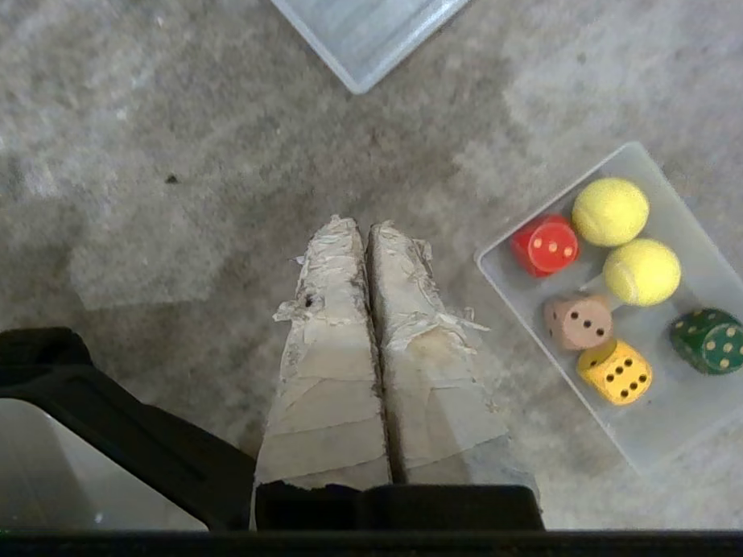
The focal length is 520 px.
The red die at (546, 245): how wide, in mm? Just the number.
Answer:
55
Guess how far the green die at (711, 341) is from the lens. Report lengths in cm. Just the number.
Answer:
48.4
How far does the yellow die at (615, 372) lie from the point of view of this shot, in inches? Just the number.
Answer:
19.5
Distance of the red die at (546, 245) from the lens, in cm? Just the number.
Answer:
48.5
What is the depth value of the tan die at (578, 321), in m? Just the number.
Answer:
0.491
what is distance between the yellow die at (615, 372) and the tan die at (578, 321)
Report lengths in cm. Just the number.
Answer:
6.3
